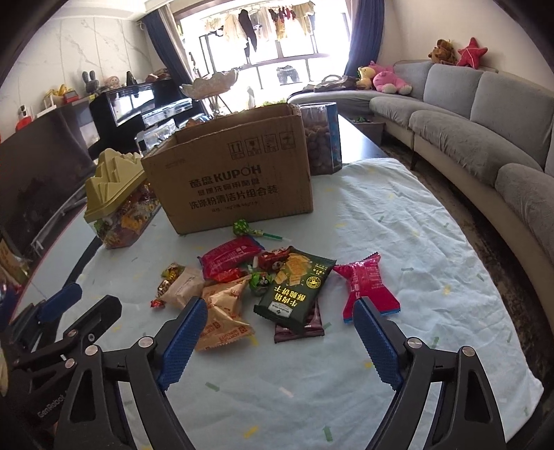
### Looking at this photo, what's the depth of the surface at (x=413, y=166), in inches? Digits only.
44.7

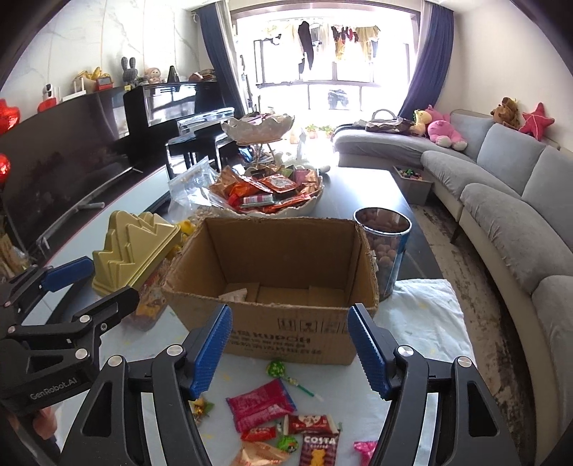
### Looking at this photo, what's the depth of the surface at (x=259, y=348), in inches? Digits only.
10.2

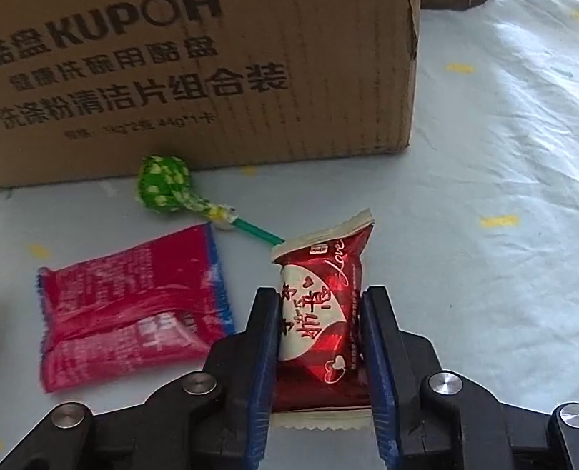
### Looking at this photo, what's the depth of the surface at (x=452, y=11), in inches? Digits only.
9.4

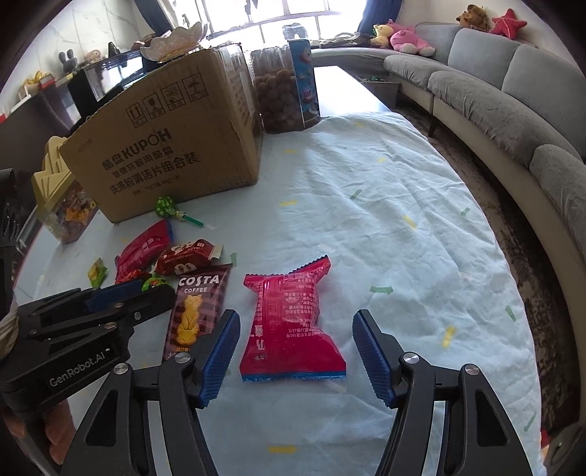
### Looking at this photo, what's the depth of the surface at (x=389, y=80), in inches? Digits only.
46.5

